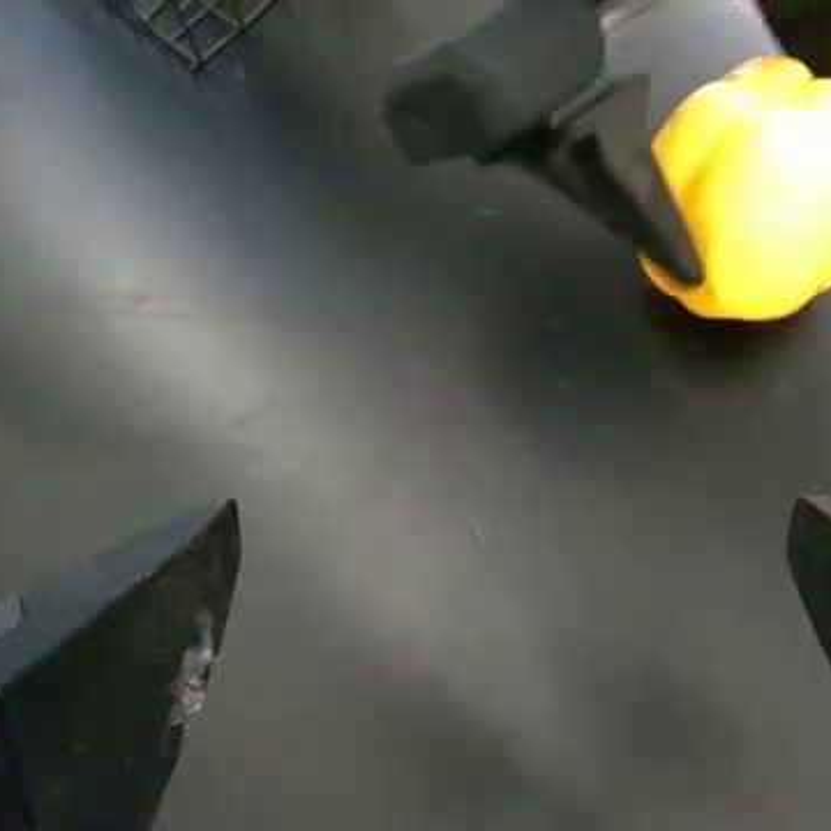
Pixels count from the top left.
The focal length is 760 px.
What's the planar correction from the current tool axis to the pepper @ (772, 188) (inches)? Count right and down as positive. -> 3.3, -1.6
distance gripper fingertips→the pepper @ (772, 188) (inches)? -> 7.0
